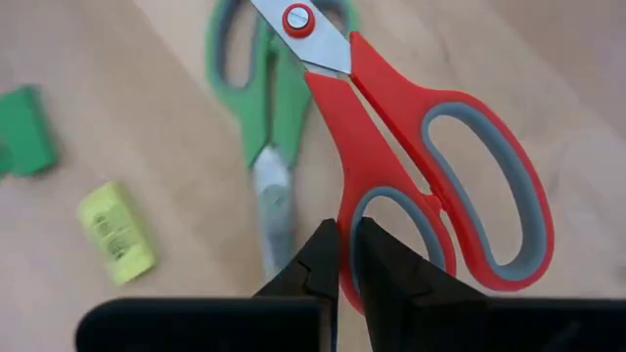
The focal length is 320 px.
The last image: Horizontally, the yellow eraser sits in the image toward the left.
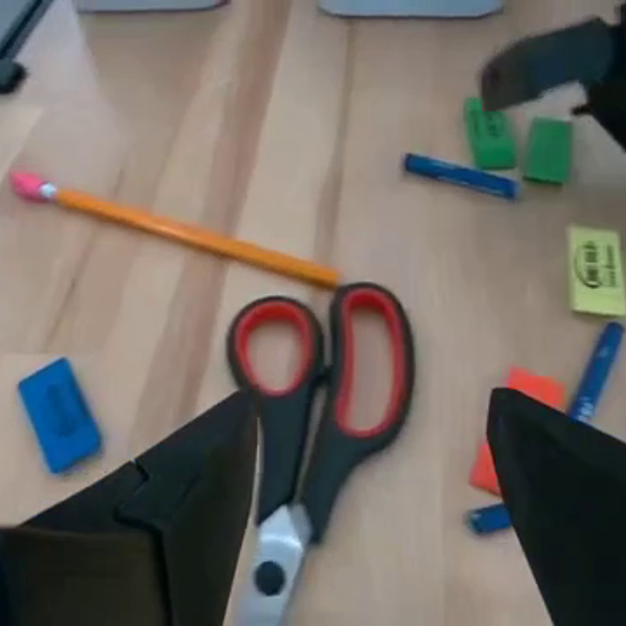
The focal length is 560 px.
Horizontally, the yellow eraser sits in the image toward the right.
